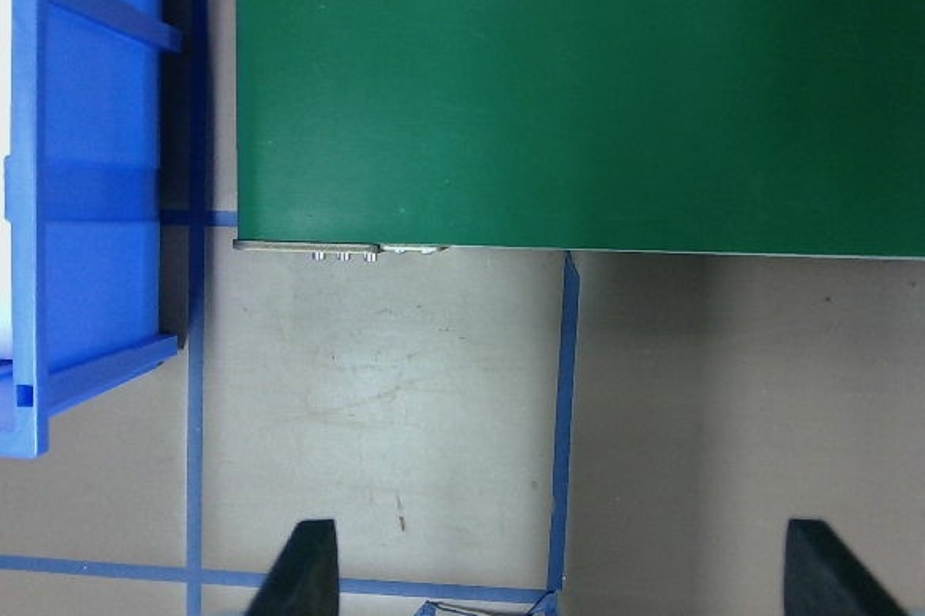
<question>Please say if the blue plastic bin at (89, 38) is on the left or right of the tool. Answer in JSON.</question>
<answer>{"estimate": "left"}</answer>
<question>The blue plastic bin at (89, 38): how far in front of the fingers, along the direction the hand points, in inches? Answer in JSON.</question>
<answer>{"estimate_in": 9.0}</answer>
